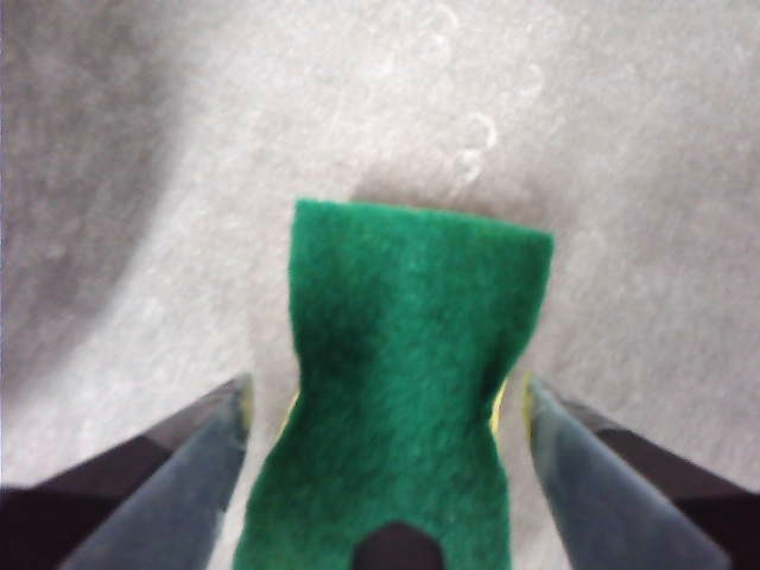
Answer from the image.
Question: does the gripper's pointing line pass within 4 centimetres of the sponge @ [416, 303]
Answer: yes

